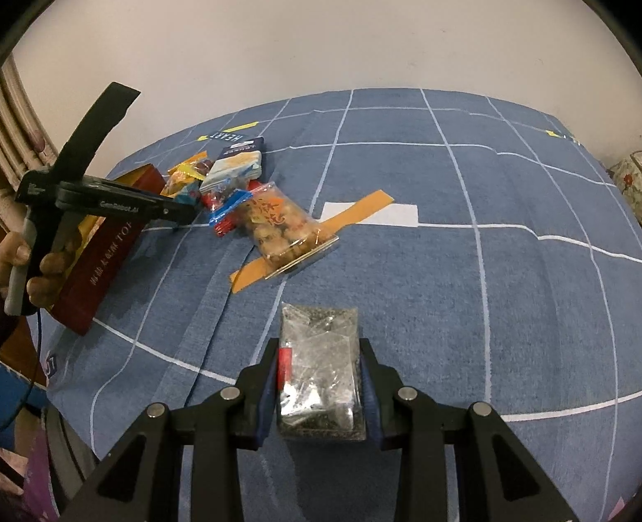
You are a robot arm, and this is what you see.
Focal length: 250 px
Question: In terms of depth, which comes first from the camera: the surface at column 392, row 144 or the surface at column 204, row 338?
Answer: the surface at column 204, row 338

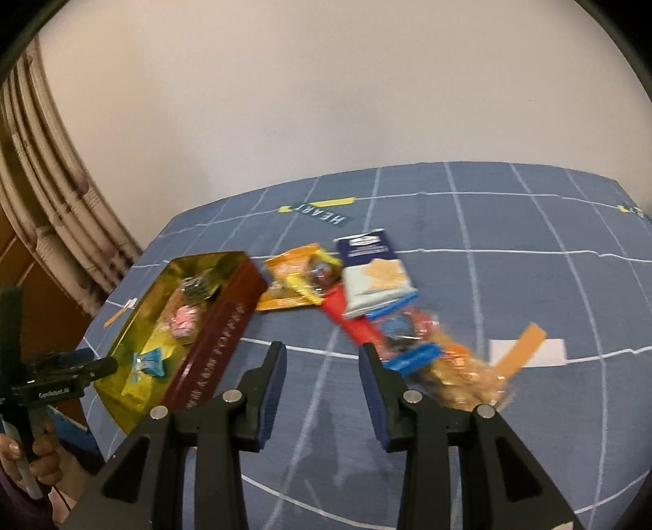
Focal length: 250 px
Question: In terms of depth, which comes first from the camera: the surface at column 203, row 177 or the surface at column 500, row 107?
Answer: the surface at column 500, row 107

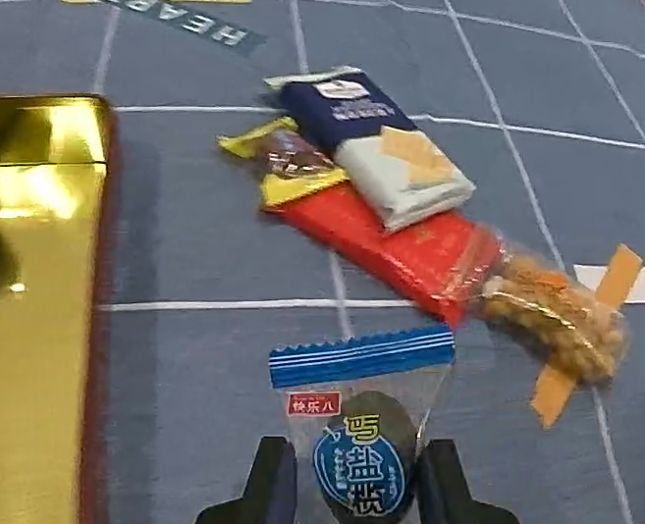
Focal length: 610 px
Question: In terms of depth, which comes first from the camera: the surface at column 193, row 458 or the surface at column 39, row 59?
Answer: the surface at column 193, row 458

